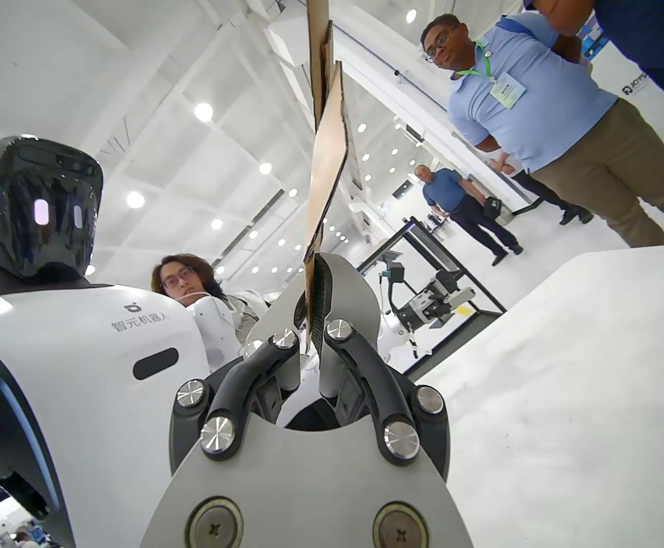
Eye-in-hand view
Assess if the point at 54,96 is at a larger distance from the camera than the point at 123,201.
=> no
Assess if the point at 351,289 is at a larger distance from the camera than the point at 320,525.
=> yes
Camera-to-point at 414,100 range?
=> The depth of the point at 414,100 is 9.3 feet.
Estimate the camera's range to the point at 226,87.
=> Seen from the camera, the point at 226,87 lies at a depth of 10.7 feet.
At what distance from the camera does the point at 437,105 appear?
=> The depth at the point at 437,105 is 9.3 feet.
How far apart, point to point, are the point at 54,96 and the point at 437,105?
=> In the real scene, the point at 54,96 and the point at 437,105 are separated by 13.0 feet, point to point.
